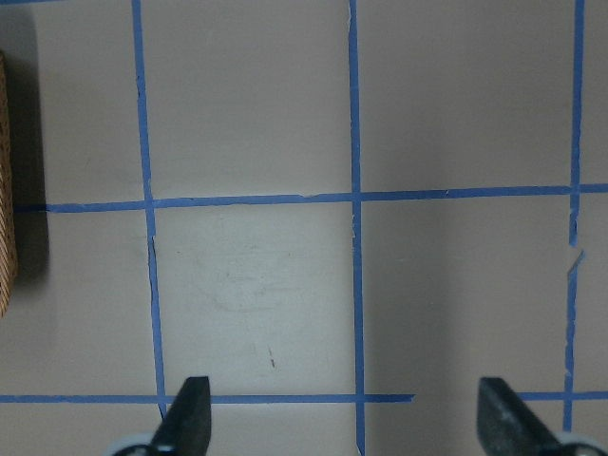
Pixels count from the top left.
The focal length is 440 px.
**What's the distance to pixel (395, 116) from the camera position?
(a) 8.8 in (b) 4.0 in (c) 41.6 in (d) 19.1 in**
(d)

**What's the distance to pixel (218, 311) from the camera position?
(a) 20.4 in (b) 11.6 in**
(a)

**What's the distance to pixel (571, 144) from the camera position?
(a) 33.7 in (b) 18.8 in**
(b)

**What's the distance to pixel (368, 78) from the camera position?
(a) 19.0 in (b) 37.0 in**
(a)

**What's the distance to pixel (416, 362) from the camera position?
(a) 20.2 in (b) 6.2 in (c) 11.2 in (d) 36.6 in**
(a)

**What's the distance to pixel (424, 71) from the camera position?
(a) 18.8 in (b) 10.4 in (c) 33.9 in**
(a)

